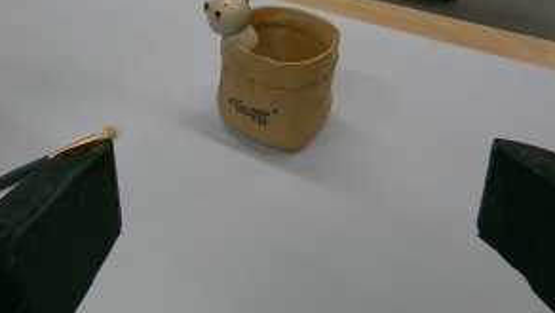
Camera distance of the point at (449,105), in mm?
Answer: 338
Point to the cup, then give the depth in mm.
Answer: (278,82), 252 mm
